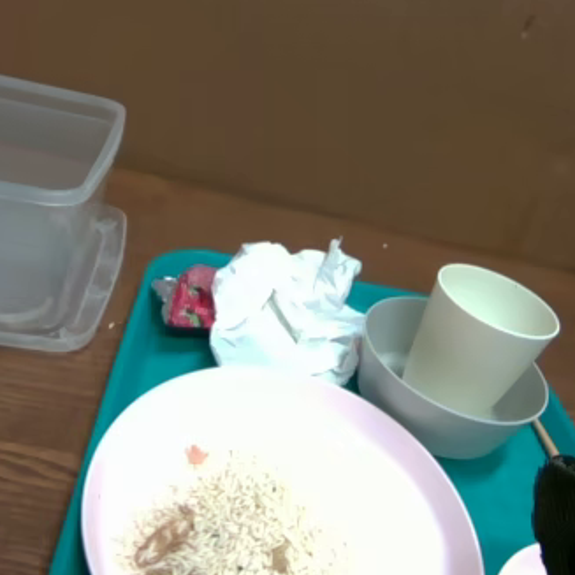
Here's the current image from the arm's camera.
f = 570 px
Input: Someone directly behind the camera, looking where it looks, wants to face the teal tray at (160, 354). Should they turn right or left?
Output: left
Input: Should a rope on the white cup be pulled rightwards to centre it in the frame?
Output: no
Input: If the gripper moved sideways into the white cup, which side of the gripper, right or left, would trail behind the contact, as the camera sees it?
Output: left
